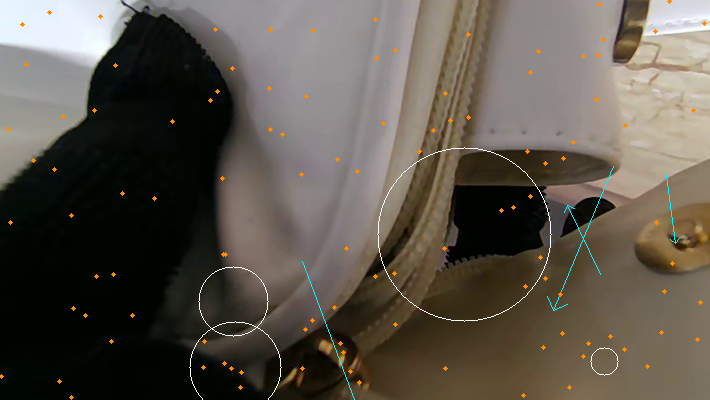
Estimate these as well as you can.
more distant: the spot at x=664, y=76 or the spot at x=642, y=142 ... The spot at x=642, y=142
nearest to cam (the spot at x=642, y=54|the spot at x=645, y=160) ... The spot at x=642, y=54
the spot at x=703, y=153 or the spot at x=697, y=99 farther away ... The spot at x=703, y=153
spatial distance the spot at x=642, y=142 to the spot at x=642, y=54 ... 12.8 cm
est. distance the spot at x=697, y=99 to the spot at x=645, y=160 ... 13.6 cm
